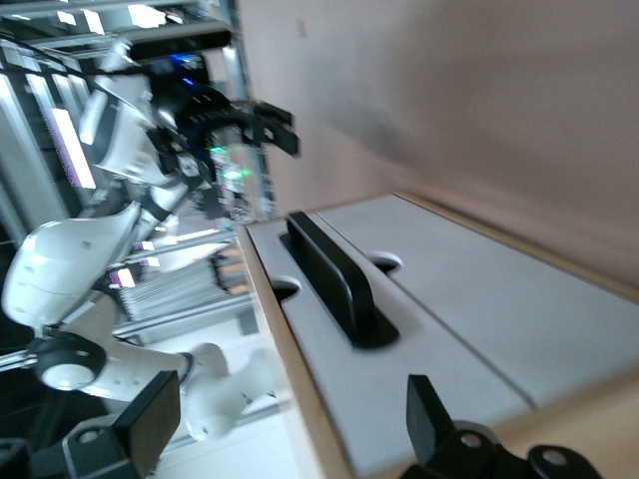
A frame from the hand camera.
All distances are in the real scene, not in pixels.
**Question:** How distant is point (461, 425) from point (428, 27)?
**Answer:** It comes to 326 mm.

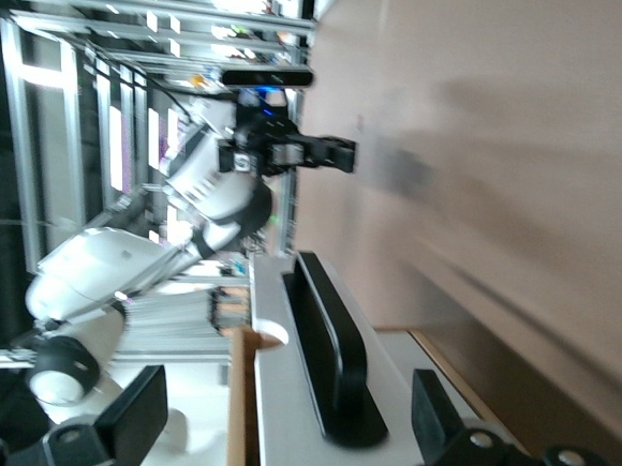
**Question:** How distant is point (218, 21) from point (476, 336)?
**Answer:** It comes to 1232 mm.

